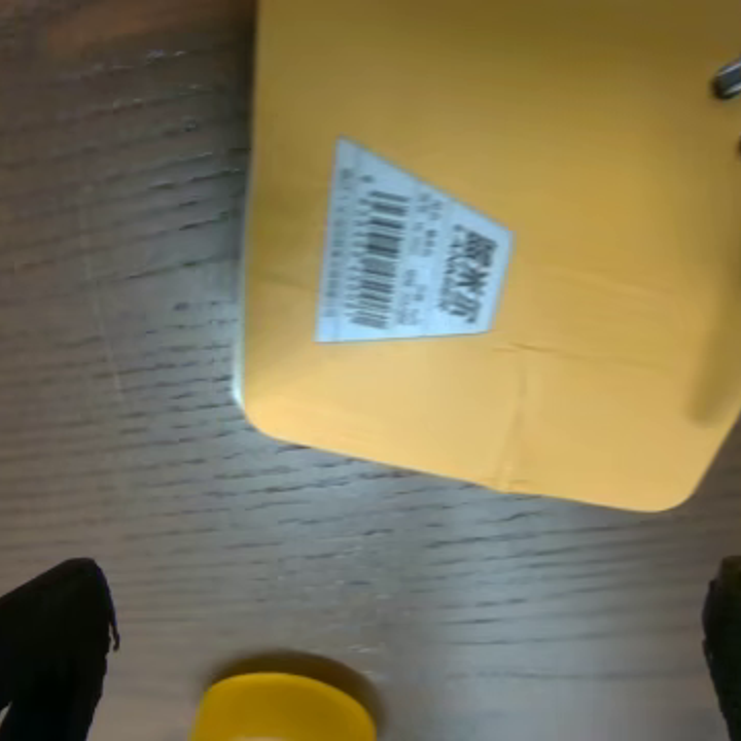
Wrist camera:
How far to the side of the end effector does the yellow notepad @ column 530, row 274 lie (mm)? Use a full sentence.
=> Laterally, the yellow notepad @ column 530, row 274 lies away from the gripper tips by 18 millimeters right.
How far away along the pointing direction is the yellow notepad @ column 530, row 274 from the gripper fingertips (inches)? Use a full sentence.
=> The remaining forward travel before the fingers are even with the yellow notepad @ column 530, row 274 is 0.8 inches.
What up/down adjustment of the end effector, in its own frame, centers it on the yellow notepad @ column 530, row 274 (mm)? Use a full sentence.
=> The gripper's vertical error to the yellow notepad @ column 530, row 274, expressed in its own frame, is 44 millimeters up.
